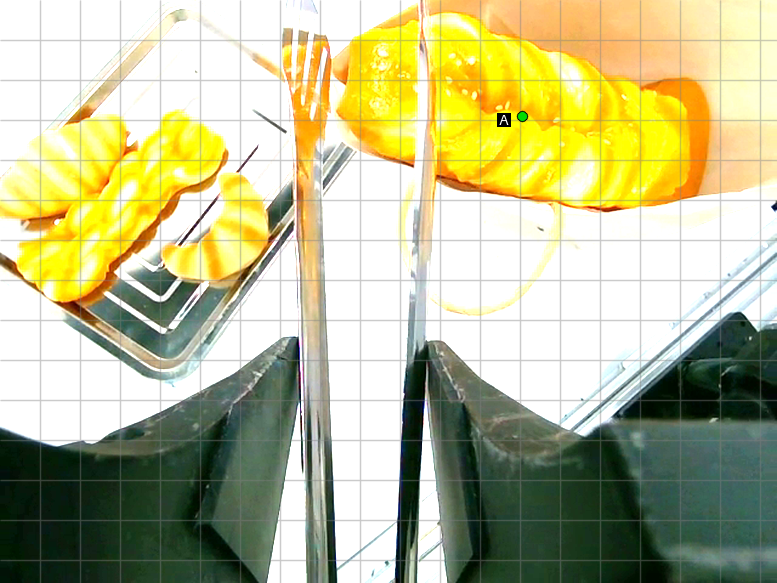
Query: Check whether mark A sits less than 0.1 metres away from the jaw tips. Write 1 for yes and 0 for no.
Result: 0
